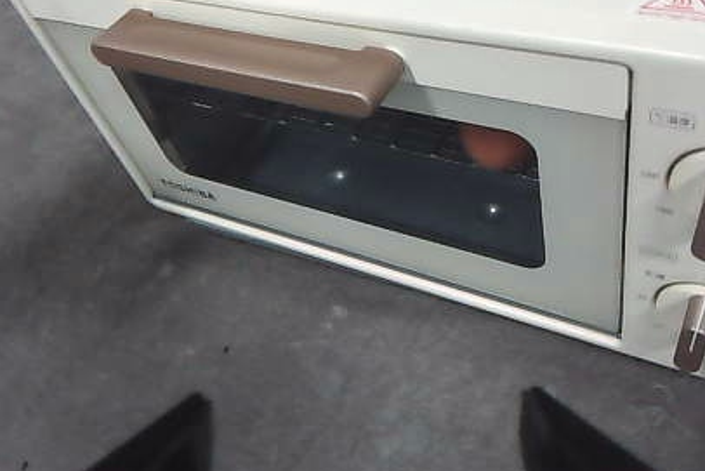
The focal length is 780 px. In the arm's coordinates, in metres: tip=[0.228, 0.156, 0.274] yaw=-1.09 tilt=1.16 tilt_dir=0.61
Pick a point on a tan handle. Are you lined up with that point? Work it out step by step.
Tan handle: at (325, 79)
Where the gripper would land, going straight down: below the picture
Offset right in the picture ~ -0.028 m
Offset up in the picture ~ 0.165 m
Picture right, in the arm's axes = (cos(yaw), sin(yaw)) = (cos(-1.09), sin(-1.09)) = (0.462, -0.887)
Picture up, in the arm's axes = (-sin(yaw), cos(yaw)) = (0.887, 0.462)
Move = offset right * picture right + offset up * picture up = -0.028 * (0.462, -0.887) + 0.165 * (0.887, 0.462) = (0.133, 0.101) m
New position = tip + move = (0.228, 0.156) + (0.133, 0.101) = (0.361, 0.257) m
Distance to move = sqrt(0.133**2 + 0.101**2) = 0.167 m
Lined up (within 0.02 m)? 0.167 >= 0.02, so no
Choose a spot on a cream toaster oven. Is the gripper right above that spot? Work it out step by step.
Cream toaster oven: at (542, 70)
Where the gripper would land, going straight down: below the picture
Offset right in the picture ~ 0.044 m
Offset up in the picture ~ 0.150 m
Picture right, in the arm's axes = (cos(yaw), sin(yaw)) = (cos(-1.09), sin(-1.09)) = (0.462, -0.887)
Picture up, in the arm's axes = (-sin(yaw), cos(yaw)) = (0.887, 0.462)
Move = offset right * picture right + offset up * picture up = 0.044 * (0.462, -0.887) + 0.150 * (0.887, 0.462) = (0.153, 0.030) m
New position = tip + move = (0.228, 0.156) + (0.153, 0.030) = (0.381, 0.186) m
Distance to move = sqrt(0.153**2 + 0.030**2) = 0.156 m
Lined up (within 0.02 m)? 0.156 >= 0.02, so no
